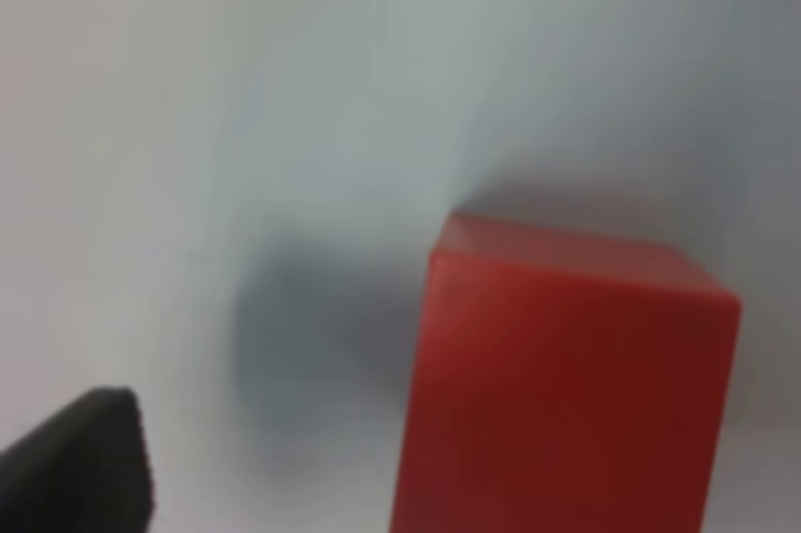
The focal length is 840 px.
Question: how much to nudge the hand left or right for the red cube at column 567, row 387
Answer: 1.3 centimeters right or so.

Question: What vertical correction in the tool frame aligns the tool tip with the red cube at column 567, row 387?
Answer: Jog 1.1 centimeters up.

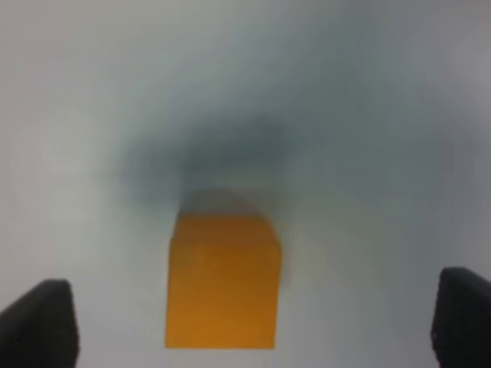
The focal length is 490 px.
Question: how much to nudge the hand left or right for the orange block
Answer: 0.4 centimeters left or so.

